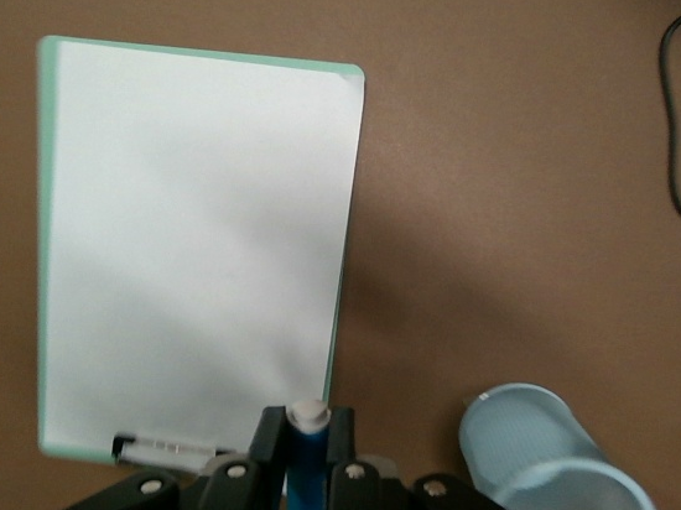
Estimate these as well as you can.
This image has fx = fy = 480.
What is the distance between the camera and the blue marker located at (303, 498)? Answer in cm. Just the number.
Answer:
15.6
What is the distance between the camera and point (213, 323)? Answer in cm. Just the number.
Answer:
34.4
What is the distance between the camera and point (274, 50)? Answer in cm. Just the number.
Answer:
31.7
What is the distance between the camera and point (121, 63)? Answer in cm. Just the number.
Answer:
32.5
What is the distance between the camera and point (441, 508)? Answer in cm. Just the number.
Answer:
10.1
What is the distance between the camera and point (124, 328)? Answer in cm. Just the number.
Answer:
35.0
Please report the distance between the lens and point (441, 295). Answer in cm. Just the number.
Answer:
33.0
